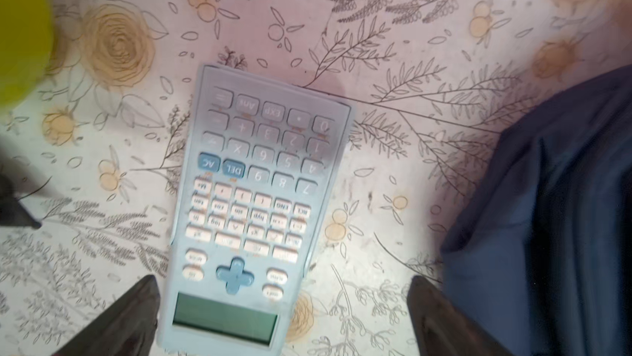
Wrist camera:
TCP delta to the pale-blue calculator at 268,130 (mm; use signs: + is right and up and forward): (-7, 36, 56)
fingertip approach offset of the cloth at 550,245 (mm): 14
the cloth at 550,245 in-plane end effector correction (mm; positive means right and up): (113, 5)
